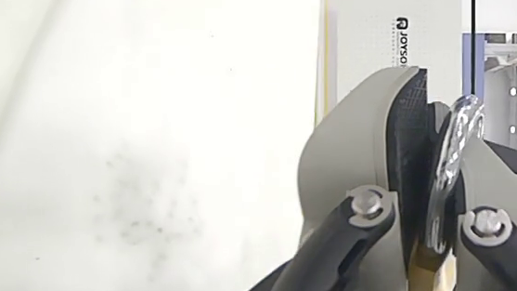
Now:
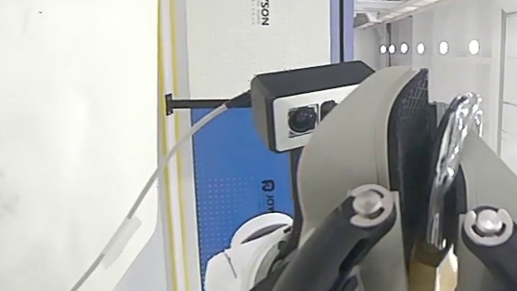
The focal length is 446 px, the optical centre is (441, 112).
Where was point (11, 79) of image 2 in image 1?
[207, 123]
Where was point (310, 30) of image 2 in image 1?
[443, 75]
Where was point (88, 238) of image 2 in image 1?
[253, 261]
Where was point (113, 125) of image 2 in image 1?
[278, 163]
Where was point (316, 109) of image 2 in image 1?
hidden
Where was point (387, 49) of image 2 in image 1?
out of view
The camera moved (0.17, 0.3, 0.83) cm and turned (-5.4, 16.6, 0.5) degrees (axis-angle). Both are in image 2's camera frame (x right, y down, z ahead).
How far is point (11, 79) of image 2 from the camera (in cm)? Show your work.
Match in image 1: (207, 123)
Lens distortion: too large to triangulate
Depth by eye ≈ 29.5 cm
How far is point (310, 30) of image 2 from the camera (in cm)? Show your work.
Match in image 1: (443, 75)
Lens distortion: small
Without the rotation = (443, 75) rotated by (5.4, -16.6, -0.5) degrees = (309, 30)
Parallax in x = 309 - 310 = -1 px, too small to triangulate
Depth by eye ≈ 296.2 cm
